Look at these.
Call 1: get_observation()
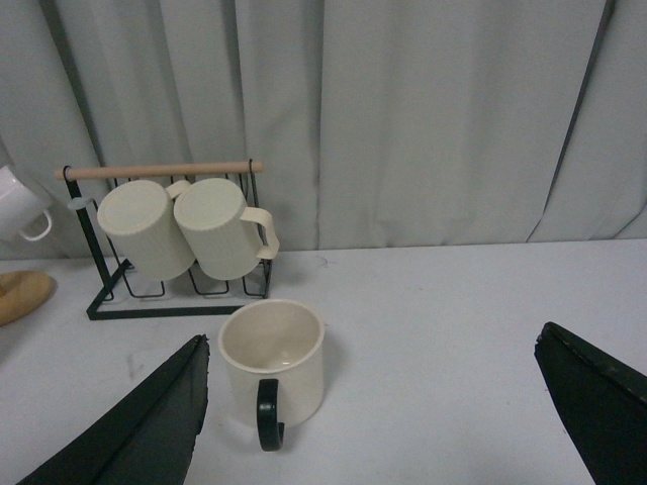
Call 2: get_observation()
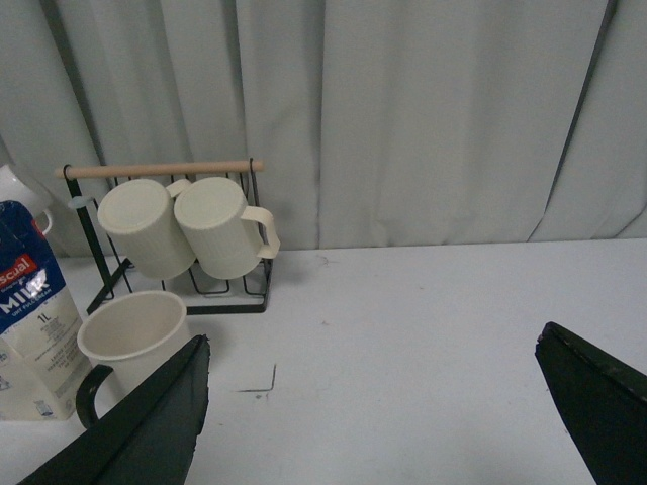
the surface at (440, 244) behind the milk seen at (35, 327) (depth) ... 30 cm.
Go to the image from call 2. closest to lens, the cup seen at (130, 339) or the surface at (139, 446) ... The surface at (139, 446).
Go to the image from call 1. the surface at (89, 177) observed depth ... 47 cm.
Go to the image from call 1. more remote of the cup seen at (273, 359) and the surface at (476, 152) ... The surface at (476, 152).
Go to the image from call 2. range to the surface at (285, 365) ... 44 cm.
